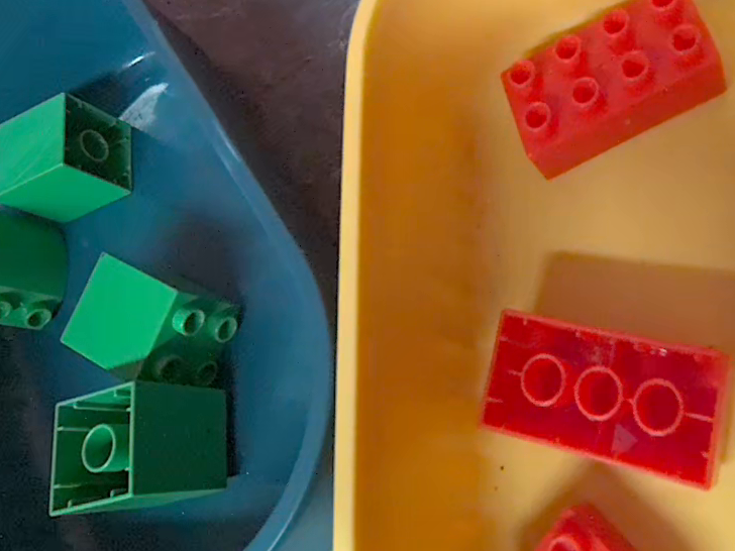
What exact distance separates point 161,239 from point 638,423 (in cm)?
20.9

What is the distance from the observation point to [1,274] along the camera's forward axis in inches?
12.07

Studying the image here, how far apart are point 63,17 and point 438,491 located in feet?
0.788

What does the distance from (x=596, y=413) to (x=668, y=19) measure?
110mm

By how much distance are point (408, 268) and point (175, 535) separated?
13.8 cm

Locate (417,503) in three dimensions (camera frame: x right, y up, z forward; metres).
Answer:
(0.015, -0.053, 0.177)

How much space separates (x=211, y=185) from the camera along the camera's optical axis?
29.6cm

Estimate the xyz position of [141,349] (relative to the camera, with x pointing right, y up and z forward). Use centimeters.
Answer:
(-6.9, -2.1, 25.0)

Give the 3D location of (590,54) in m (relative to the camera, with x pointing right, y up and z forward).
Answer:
(0.069, 0.064, 0.198)

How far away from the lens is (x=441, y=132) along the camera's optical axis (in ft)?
0.697

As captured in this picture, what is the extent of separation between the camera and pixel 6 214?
1.045ft

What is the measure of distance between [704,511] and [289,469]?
13.5 cm

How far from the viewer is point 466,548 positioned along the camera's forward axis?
0.190 metres

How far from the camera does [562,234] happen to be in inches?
8.26

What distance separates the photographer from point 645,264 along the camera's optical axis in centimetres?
19.3

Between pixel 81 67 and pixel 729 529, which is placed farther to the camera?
pixel 81 67

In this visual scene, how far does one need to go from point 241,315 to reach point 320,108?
8.0cm

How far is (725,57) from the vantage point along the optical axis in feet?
0.625

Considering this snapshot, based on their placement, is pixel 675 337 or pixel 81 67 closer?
pixel 675 337

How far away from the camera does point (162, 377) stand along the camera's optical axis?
0.252 m
